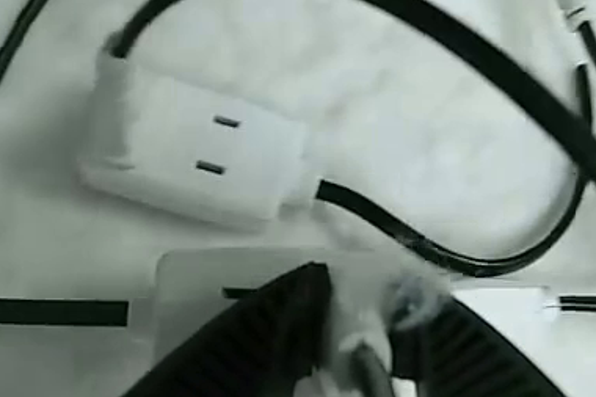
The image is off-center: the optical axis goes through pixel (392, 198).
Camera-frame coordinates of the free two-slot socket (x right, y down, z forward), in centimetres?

-4.2, -1.2, 16.7

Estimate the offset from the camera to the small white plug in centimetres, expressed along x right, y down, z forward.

-0.1, 1.9, 12.4

